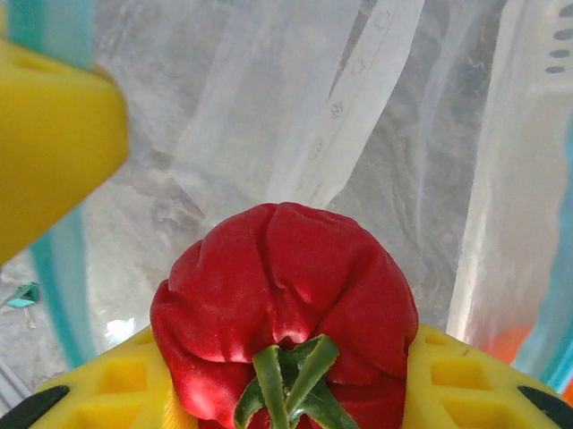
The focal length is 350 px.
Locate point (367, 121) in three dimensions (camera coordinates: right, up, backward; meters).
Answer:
(0.056, 0.066, -0.244)

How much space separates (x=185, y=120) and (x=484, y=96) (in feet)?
0.83

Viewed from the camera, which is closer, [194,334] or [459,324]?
[194,334]

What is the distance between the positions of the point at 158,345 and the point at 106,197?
0.37 m

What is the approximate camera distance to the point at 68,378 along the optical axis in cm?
6.6

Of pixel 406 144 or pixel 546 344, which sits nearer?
pixel 546 344

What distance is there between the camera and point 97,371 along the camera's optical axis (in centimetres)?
6.8

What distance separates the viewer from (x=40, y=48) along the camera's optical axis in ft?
0.18

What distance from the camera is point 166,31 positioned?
0.36m

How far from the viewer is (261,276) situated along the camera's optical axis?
0.07m

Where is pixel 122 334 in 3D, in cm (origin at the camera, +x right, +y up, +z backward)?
(-17.1, -12.4, -35.9)

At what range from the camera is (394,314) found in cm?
7.2

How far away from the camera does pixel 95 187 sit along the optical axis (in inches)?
2.41

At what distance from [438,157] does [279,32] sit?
0.17 meters

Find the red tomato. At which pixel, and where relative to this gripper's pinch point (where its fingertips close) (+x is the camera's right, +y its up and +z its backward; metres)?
(281, 295), offset (-0.002, 0.019, 0.024)

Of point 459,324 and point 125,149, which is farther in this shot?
point 459,324

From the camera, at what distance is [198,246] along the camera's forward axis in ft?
0.27
